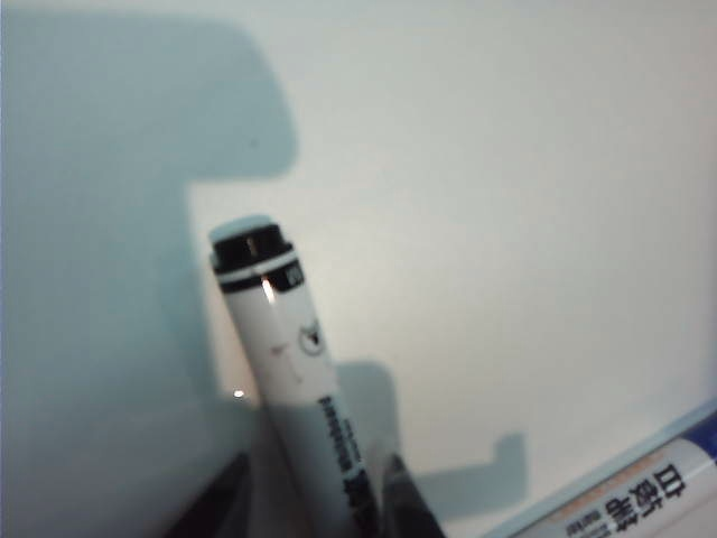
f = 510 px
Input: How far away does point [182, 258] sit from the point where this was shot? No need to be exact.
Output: 10 centimeters
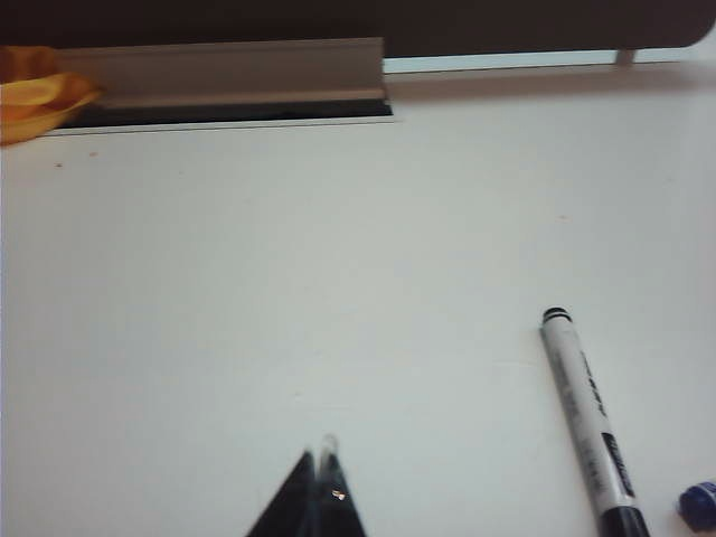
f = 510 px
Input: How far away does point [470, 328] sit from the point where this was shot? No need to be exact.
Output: 29 centimeters
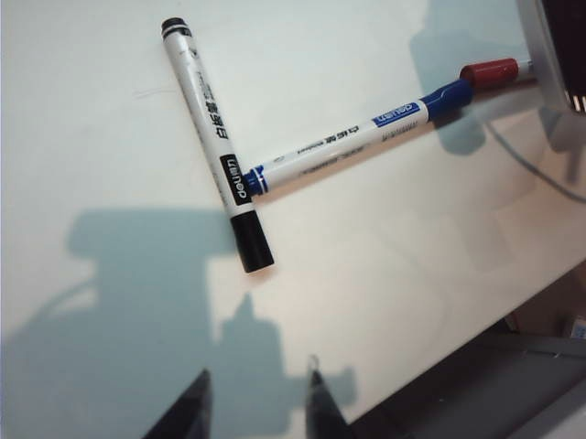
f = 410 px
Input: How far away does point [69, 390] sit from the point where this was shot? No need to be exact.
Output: 21 centimeters
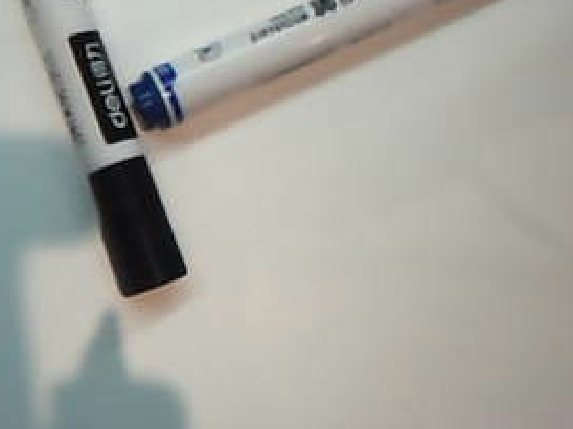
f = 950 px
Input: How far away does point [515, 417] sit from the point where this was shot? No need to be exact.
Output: 25 centimeters
